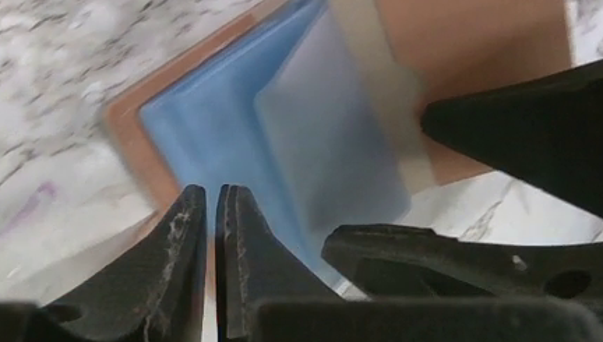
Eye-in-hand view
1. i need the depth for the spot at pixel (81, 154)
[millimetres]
178 mm
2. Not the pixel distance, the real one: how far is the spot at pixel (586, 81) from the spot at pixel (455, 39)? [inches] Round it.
2 in
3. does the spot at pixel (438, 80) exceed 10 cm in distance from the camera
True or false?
true
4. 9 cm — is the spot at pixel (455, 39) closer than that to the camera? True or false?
false
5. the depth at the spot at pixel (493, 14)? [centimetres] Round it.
20 cm
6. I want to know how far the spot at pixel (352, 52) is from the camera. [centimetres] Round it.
21 cm
